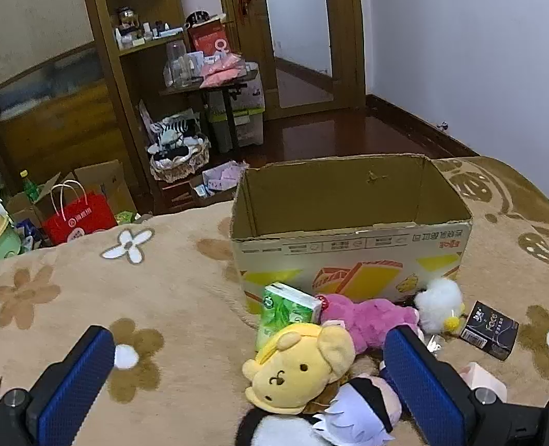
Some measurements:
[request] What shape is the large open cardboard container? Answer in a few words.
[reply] A rectangular box
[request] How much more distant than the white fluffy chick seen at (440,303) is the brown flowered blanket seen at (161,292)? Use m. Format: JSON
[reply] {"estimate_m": 0.110}
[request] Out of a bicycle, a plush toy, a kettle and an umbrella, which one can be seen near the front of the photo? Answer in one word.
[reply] Plush
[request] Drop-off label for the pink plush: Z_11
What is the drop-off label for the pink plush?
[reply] The drop-off label for the pink plush is Z_11.
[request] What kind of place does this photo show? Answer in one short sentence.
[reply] It shows a room inside a home.
